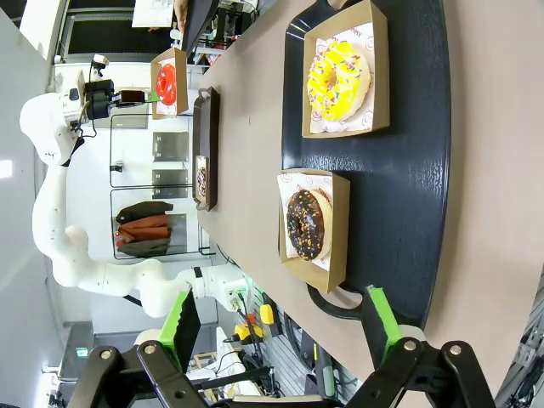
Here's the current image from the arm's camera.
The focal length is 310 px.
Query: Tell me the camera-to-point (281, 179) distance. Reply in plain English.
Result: The camera is 0.444 m from point (281, 179).
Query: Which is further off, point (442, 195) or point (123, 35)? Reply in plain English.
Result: It would be point (123, 35).
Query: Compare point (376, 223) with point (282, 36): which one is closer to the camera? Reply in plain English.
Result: Point (376, 223) is the nearer one.
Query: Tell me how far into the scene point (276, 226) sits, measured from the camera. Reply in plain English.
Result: 0.565 m or so.
